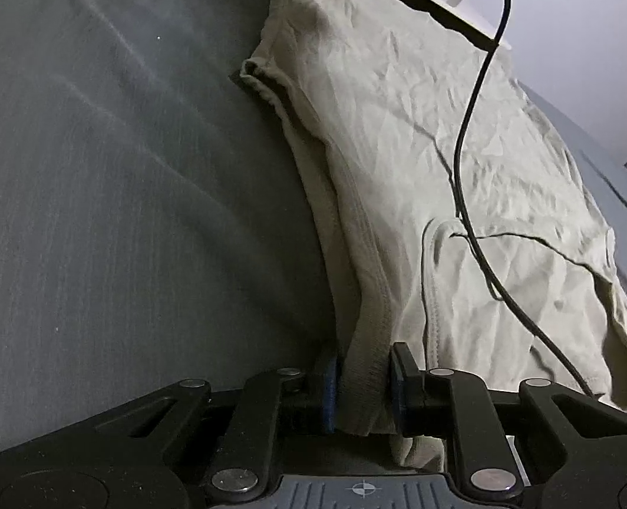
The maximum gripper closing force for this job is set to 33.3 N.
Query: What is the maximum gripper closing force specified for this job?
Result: The maximum gripper closing force is 33.3 N.
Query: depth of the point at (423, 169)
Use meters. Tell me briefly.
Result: About 0.259 m.
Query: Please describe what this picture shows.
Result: A black robotic gripper is positioned at the edge of a wrinkled beige garment lying on a dark grey surface, with a thin black cable passing in front of the fabric.
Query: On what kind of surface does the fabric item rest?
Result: It rests on a dark grey surface with faint creases.
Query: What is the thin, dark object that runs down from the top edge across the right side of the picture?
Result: A black cable
